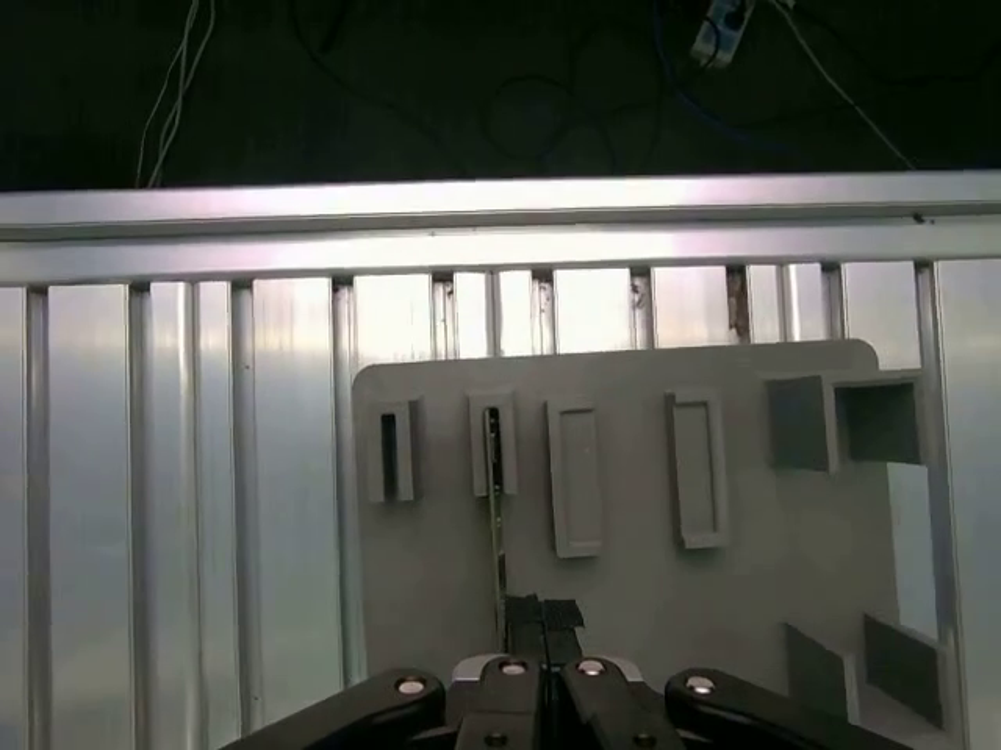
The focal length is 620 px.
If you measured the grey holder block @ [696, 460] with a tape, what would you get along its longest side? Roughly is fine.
Roughly 6 cm.

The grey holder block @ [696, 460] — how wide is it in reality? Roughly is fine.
Roughly 2 cm.

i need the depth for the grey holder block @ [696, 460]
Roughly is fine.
Roughly 23 cm.

